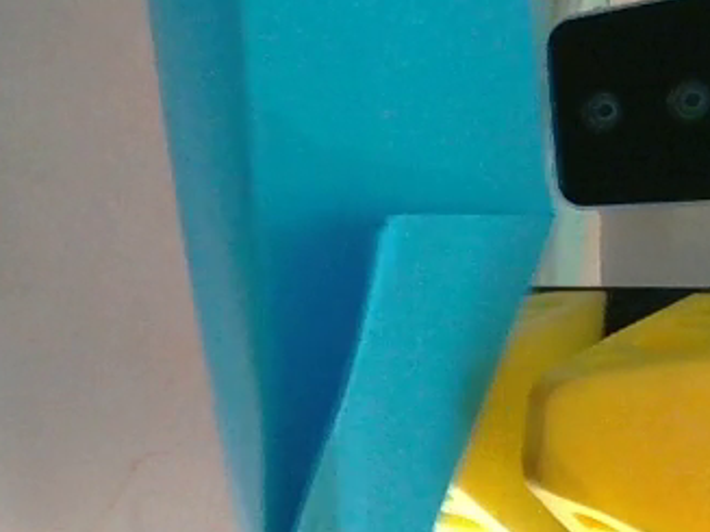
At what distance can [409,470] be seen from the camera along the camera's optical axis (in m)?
0.099

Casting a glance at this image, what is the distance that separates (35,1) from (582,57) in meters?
0.133

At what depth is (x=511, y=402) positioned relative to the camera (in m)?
0.136

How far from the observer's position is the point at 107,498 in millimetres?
264

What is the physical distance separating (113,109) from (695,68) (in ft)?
0.514

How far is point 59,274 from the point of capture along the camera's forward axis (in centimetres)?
23.3

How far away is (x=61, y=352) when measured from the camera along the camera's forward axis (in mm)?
237

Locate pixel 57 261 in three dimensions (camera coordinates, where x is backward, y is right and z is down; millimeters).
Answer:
(-232, -82, -1)

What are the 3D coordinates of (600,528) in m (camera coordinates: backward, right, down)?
(-0.113, 0.033, 0.035)

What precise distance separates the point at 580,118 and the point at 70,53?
0.133m

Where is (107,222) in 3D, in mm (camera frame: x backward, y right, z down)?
(-252, -74, -13)

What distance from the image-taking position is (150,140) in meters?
0.271

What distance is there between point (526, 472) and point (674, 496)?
19mm

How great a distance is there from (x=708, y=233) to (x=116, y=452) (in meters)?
0.185

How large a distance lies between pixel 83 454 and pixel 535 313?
0.509 ft

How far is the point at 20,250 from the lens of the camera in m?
0.218

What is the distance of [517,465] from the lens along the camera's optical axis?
0.442 feet

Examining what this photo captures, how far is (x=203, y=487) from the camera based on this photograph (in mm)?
325
